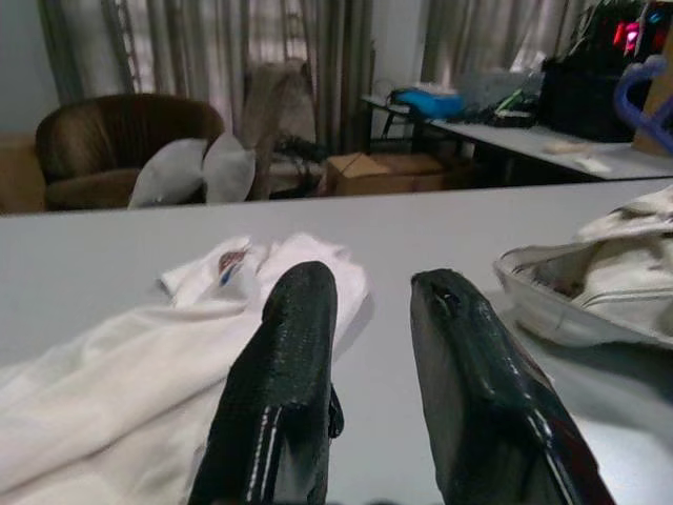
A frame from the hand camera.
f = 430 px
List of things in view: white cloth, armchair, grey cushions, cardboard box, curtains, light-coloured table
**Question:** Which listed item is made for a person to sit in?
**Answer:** Armchair

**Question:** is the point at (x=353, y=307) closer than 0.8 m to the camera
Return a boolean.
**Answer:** true

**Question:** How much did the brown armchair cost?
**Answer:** Can't tell from the photo.

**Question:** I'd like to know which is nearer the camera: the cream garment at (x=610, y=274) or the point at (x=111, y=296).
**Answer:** the cream garment at (x=610, y=274)

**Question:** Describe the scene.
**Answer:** Two dark gripper fingers reach over a pale tabletop, with a crumpled white cloth on the left and an off-white fabric item on the right. Behind the table are a brown armchair, grey cushions, a cardboard box and curtains. Another table at the back right holds a blue object and various other items.

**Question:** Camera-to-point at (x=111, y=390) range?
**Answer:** 0.255 m

